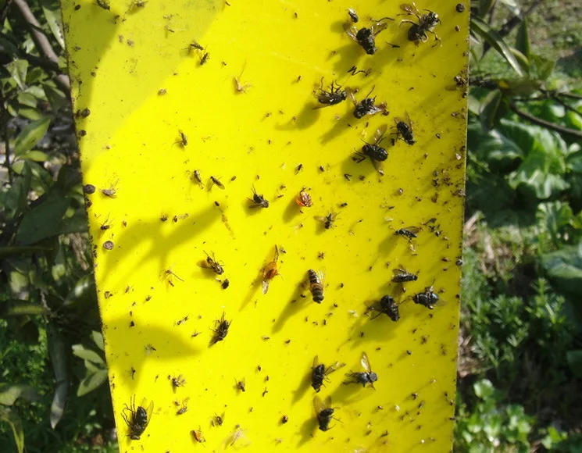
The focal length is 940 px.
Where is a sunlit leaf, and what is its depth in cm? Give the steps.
Pixel: (495, 42)
Opposite edges: (472, 17), (523, 74)
Span in pixels = sqrt((523 - 472)^2 + (74 - 17)^2) = 76 px
Real span ≈ 4.8 cm
Distance = focal length * real span / span in pixels = 940 * 4.8 / 76 = 59.4 cm
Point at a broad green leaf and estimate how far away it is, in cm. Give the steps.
Pixel: (58, 372)
Opposite edges: (51, 323), (55, 426)
Span in pixels = sqrt((55 - 51)^2 + (426 - 323)^2) = 103 px
Real span ≈ 6.0 cm
Distance = focal length * real span / span in pixels = 940 * 6.0 / 103 = 54.8 cm
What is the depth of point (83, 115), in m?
0.447
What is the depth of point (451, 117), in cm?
49.5
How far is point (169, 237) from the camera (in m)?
0.470
